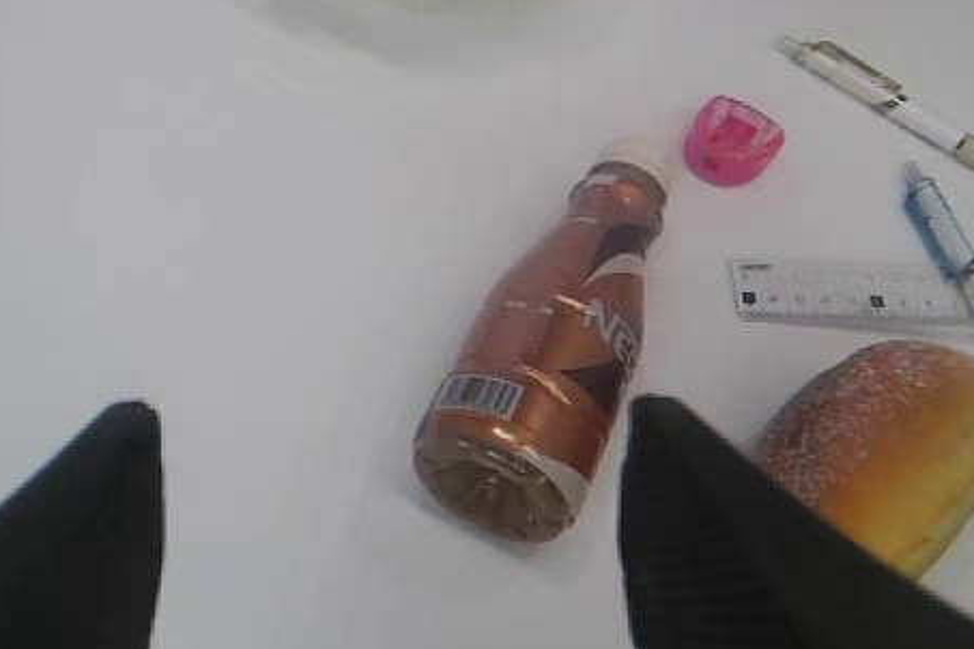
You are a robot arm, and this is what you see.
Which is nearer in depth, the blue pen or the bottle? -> I'd say the bottle.
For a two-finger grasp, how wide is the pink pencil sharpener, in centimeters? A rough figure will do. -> 4cm
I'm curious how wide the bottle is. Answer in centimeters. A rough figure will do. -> I'd say 5cm.
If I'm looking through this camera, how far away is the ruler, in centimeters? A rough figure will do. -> Depth: 43cm.
